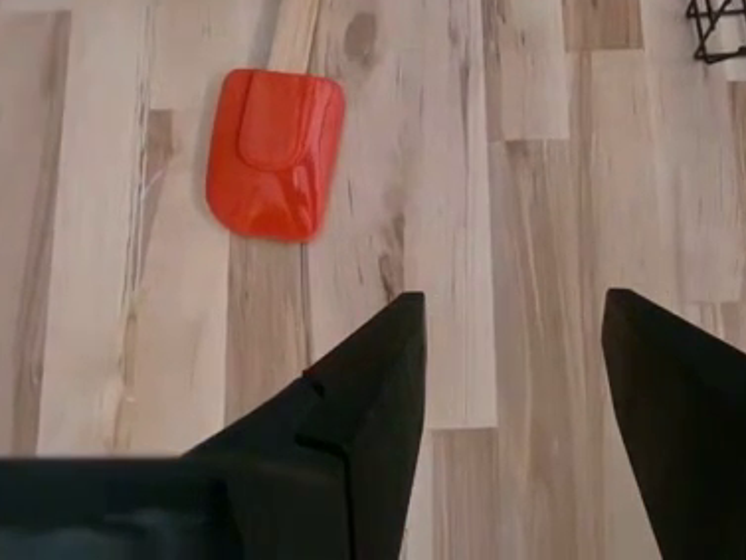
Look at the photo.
Along where the gripper points, the separation between its tips and the red-headed spatula located at column 278, row 155 is 21.1 centimeters.
The side offset from the fingertips to the red-headed spatula located at column 278, row 155 works out to 10.3 centimeters left.
